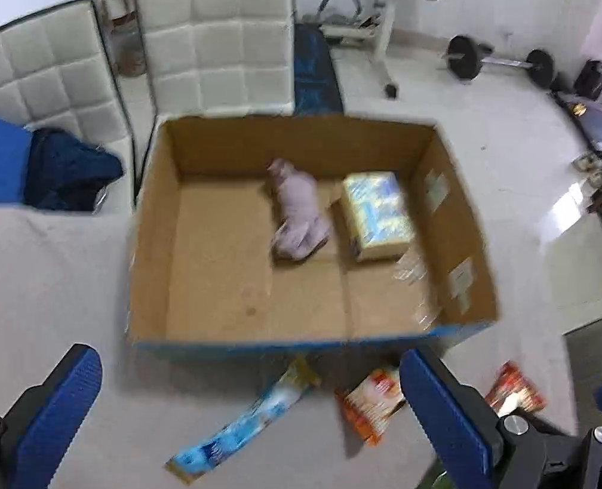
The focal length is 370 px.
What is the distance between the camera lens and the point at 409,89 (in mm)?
1771

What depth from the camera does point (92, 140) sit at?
788 mm

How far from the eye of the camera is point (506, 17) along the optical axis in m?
1.750

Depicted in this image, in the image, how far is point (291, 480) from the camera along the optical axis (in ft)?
1.032

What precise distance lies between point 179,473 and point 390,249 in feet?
1.102

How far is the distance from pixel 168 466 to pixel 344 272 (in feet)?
0.950

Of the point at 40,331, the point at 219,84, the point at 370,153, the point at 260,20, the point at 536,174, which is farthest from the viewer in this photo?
the point at 536,174

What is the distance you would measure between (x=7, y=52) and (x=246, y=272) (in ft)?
2.403

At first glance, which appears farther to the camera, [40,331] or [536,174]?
[536,174]

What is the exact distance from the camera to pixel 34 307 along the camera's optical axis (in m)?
0.350

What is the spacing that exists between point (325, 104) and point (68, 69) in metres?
0.970

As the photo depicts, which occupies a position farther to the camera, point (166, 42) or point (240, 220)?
point (166, 42)

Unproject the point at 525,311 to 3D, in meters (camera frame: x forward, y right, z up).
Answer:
(0.439, 0.318, -0.093)

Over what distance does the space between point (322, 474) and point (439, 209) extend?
32.8 cm

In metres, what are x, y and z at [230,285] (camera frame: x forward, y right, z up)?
(0.403, -0.079, -0.046)

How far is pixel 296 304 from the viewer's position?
1.323 ft

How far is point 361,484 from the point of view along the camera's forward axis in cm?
32.0

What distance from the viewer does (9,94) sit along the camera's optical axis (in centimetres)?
58.8

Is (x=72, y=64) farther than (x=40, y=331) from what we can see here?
Yes

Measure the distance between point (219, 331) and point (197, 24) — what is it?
698 millimetres

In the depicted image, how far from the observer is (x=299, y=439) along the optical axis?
33.7cm

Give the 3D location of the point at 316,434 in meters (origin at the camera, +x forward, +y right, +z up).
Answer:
(0.342, 0.022, -0.194)

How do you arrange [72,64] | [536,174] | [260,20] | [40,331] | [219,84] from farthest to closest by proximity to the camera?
[536,174]
[219,84]
[260,20]
[72,64]
[40,331]
